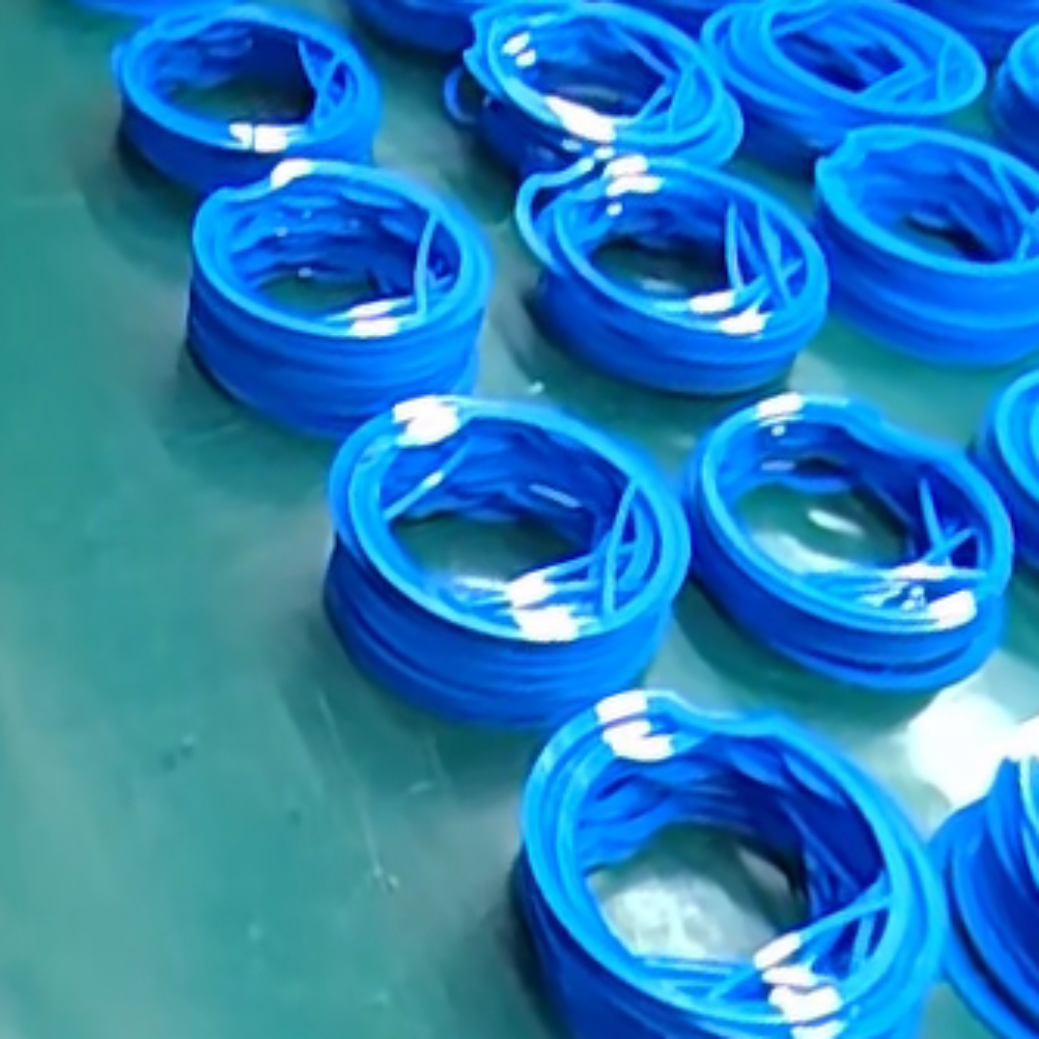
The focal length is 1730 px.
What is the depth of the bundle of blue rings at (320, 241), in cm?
59.2
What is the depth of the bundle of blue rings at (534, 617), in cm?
50.4
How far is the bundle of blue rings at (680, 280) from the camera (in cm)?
62.7
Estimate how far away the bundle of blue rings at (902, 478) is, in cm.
53.4
